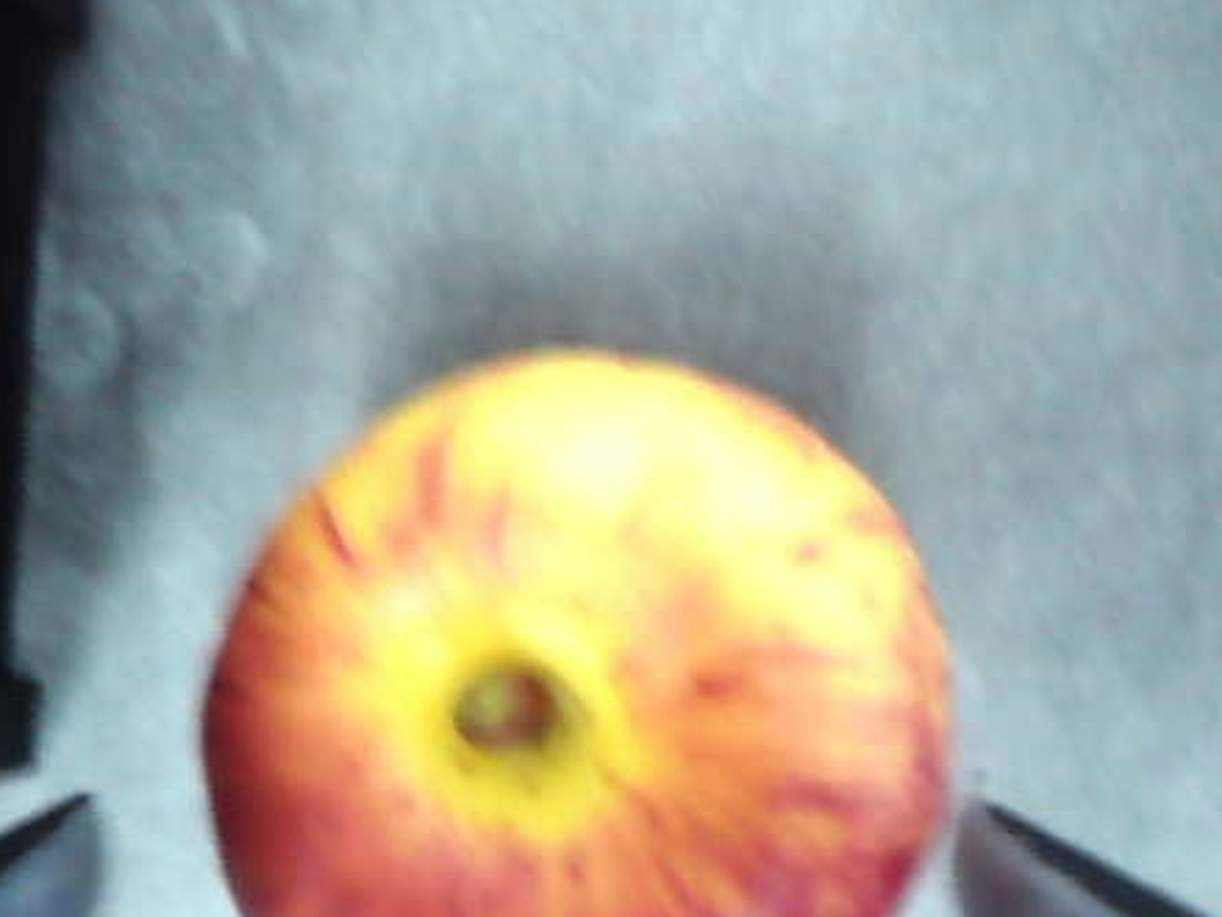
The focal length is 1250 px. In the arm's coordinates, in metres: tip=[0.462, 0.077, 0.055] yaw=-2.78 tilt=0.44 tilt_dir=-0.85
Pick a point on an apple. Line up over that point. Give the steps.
Apple: pixel (576, 721)
Where the gripper would land: (540, 827)
Offset right in the image ~ 0.007 m
Offset up in the image ~ 0.013 m
Image right, in the arm's axes = (cos(yaw), sin(yaw)) = (cos(-2.78), sin(-2.78)) = (-0.935, -0.354)
Image up, in the arm's axes = (-sin(yaw), cos(yaw)) = (0.354, -0.935)
Move = offset right * image right + offset up * image up = 0.007 * (-0.935, -0.354) + 0.013 * (0.354, -0.935) = (-0.002, -0.015) m
Goal = tip + move = (0.462, 0.077) + (-0.002, -0.015) = (0.460, 0.062) m
Length of the move = sqrt((-0.002)**2 + (-0.015)**2) = 0.015 m
Already lined up (within 0.02 m)? 0.015 < 0.02, so yes
